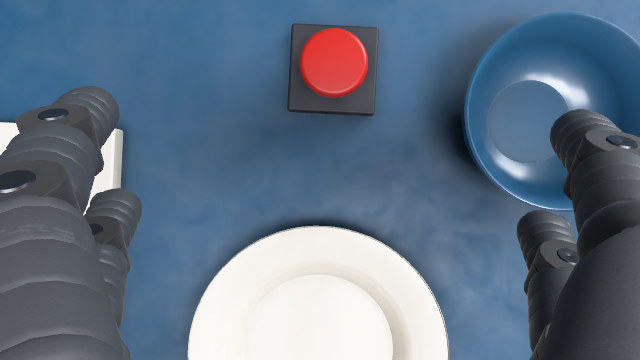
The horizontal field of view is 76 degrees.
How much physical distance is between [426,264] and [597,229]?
0.229m

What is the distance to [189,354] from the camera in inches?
11.13

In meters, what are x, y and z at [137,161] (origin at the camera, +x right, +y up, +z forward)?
(-0.134, 0.014, 0.300)

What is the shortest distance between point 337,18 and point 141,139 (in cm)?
16.8

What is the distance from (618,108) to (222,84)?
0.271m

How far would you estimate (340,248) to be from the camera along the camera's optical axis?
0.282 meters

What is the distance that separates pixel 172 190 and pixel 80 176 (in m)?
0.220

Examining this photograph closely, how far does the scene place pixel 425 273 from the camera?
11.74 inches

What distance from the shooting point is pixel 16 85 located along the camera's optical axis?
30.0 centimetres

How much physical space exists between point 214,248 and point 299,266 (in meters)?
0.065

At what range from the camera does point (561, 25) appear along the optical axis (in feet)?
0.832

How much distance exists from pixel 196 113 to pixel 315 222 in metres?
0.118

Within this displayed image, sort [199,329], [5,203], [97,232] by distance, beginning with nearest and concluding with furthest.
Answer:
[5,203] → [97,232] → [199,329]

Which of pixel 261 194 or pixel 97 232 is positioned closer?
pixel 97 232

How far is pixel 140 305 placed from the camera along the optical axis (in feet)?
0.987

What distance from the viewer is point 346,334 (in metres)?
0.294

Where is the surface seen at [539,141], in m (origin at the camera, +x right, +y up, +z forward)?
(0.155, 0.027, 0.289)

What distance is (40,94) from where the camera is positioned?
0.984 ft

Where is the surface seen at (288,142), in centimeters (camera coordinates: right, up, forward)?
(-2.3, 2.7, 29.8)

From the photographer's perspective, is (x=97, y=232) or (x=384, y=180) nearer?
(x=97, y=232)

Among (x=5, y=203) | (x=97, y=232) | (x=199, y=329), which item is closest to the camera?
(x=5, y=203)

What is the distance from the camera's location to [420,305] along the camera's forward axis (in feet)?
0.924
